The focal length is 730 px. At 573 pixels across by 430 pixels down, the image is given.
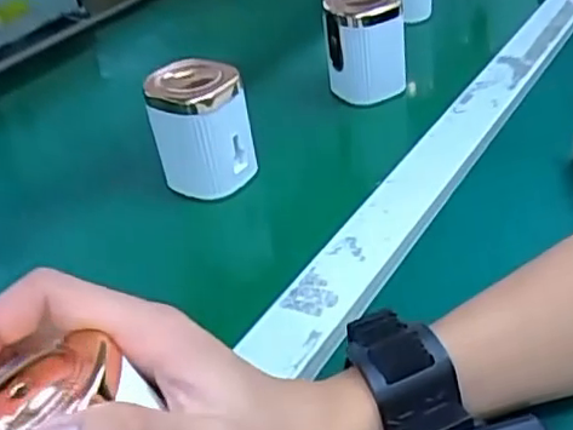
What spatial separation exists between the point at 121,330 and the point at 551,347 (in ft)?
0.57

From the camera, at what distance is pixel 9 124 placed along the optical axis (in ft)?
2.34

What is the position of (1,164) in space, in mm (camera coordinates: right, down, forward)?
(-246, -43, 690)

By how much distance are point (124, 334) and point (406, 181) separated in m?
0.27

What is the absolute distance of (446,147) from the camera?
506 millimetres

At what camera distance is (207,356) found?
26.1 centimetres

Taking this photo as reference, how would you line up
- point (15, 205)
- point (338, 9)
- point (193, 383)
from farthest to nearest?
point (15, 205) > point (338, 9) > point (193, 383)

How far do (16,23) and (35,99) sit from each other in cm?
6.9

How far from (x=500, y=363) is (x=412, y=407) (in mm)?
44

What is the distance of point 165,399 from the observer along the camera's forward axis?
0.852 ft

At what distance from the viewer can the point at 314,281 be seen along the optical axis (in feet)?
1.33

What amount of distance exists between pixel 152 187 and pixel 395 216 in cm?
35.8

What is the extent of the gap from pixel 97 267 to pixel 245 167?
0.27m

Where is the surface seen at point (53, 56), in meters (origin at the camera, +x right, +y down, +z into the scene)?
(-0.223, -0.153, 0.769)

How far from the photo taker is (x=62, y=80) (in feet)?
2.51

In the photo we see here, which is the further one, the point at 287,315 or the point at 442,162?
the point at 442,162

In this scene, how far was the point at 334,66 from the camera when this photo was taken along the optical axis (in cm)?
57.8

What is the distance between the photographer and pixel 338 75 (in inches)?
22.84

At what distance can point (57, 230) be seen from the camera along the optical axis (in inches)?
27.82

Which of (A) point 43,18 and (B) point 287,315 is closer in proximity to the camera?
(B) point 287,315

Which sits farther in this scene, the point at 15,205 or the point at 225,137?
the point at 15,205

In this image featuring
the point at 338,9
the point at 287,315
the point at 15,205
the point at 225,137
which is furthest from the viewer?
the point at 15,205

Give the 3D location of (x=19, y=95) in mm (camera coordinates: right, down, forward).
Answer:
(-245, -110, 737)
